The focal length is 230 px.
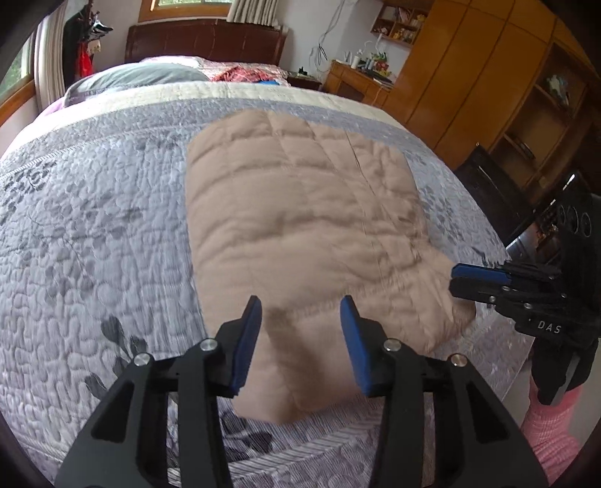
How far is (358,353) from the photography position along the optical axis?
0.080 m

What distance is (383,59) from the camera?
207.3cm

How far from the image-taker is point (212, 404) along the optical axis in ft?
0.169

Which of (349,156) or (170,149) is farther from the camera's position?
(170,149)

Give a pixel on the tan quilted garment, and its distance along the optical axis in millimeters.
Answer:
(301, 210), 170 millimeters

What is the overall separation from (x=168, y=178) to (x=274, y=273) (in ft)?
0.697

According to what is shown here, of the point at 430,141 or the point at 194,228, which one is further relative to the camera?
the point at 430,141

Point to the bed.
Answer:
(94,225)

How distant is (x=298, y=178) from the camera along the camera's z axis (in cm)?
18.6

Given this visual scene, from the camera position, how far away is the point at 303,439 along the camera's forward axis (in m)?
0.136

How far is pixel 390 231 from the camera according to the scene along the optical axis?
19.4 centimetres

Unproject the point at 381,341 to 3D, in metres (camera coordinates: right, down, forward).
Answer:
(0.032, 0.038, 0.081)

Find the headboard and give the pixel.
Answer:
(203, 41)

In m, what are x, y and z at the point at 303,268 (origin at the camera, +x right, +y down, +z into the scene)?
(0.002, 0.015, 0.148)

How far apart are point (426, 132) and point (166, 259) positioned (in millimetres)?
1902

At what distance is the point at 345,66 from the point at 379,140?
238.4 cm

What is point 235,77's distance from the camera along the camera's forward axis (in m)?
1.202

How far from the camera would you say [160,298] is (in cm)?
16.6

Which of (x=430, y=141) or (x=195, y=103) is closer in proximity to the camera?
(x=195, y=103)
